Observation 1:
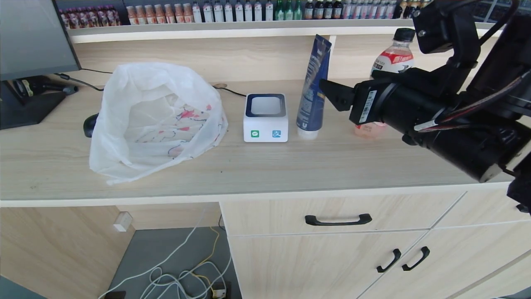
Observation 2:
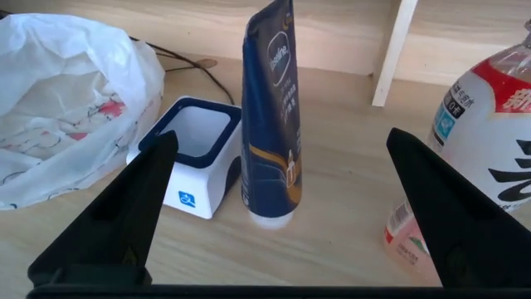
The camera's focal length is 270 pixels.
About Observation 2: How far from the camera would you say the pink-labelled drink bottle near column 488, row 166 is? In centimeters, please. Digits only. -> 14.0
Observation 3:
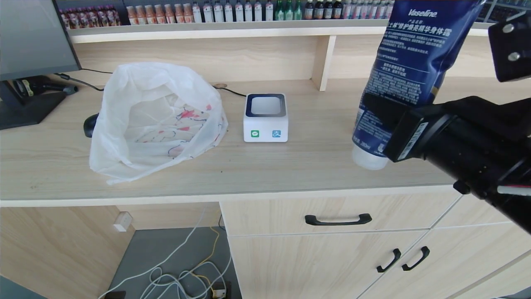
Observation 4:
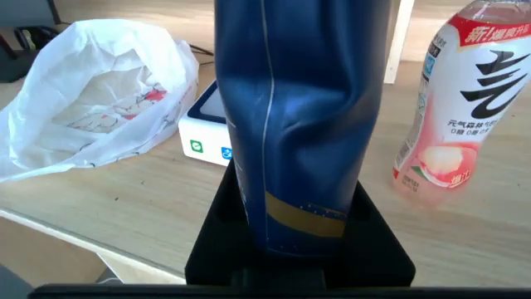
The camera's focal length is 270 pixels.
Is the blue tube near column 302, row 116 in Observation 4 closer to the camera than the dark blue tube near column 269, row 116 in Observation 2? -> yes
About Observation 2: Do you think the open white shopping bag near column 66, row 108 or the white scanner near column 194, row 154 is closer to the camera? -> white scanner
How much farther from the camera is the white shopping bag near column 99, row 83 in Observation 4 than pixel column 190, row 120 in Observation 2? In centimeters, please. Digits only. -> 25.1
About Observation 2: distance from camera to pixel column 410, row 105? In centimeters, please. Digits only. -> 41.4
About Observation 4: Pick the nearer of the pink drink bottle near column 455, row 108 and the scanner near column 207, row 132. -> pink drink bottle
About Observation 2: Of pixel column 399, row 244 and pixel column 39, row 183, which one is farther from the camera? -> pixel column 39, row 183
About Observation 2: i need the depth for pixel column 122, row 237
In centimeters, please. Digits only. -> 7.3
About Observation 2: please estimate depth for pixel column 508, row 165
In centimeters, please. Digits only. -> 13.4
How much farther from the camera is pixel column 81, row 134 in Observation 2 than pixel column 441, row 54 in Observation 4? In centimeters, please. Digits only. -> 19.9
